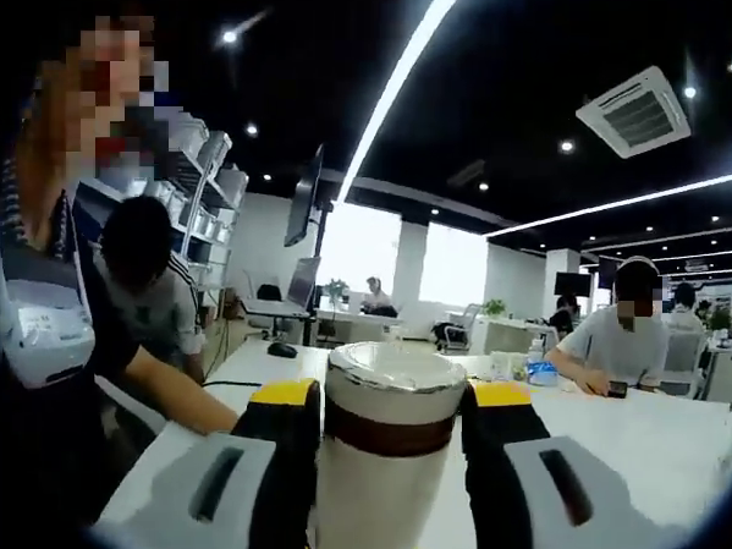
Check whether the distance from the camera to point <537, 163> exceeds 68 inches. Yes
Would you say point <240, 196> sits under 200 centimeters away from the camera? No
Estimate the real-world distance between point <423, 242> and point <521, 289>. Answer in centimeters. 243.9 centimeters
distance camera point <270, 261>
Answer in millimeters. 4481 millimeters
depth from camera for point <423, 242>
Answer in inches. 196.6 inches
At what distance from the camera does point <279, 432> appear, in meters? 0.068 meters
